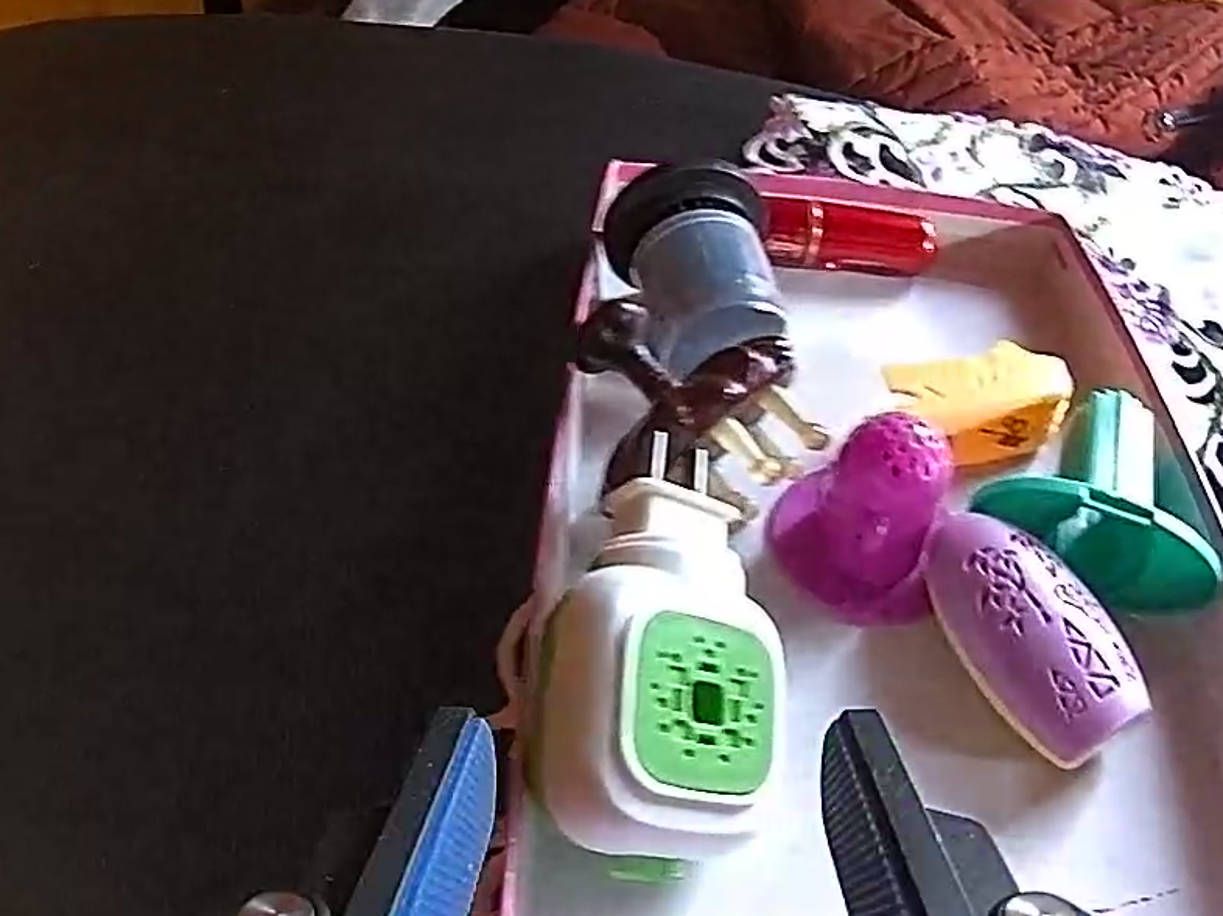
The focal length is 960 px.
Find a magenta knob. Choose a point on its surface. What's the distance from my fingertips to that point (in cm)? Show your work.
Where the fingertips would meet: at (654, 728), depth ≈ 13.1 cm
Magenta knob: at (865, 513), depth ≈ 23.9 cm
Ahead = object depth - fingertip depth = 23.9 - 13.1 = 10.8 cm
Right of the fingertips ≈ 5.4 cm
Down from the fingertips ≈ -2.6 cm
Straight-line distance = √(ahead² + right² + down²) = √(10.8² + 5.4² + (-2.6)²) = 12.4 cm
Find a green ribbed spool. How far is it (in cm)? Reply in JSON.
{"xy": [1107, 513], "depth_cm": 23.3}
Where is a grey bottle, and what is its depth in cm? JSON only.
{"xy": [702, 265], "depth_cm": 28.3}
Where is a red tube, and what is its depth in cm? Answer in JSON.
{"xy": [858, 234], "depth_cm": 34.6}
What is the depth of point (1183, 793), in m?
0.213
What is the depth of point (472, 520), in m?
0.266
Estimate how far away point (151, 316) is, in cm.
32.3
